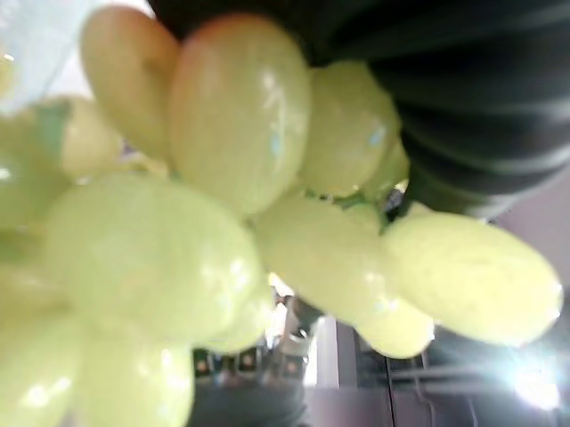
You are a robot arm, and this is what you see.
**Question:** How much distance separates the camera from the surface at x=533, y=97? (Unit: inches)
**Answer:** 1.7 inches.

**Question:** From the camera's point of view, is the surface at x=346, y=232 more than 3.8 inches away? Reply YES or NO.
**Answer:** NO

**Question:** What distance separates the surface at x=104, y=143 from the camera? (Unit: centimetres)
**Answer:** Estimated at 6.4 centimetres.

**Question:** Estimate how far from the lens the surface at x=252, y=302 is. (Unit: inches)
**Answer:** 2.8 inches, roughly.

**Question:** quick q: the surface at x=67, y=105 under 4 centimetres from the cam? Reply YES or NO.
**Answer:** NO

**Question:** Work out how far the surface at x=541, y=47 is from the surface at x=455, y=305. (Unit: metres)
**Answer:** Roughly 0.049 metres.

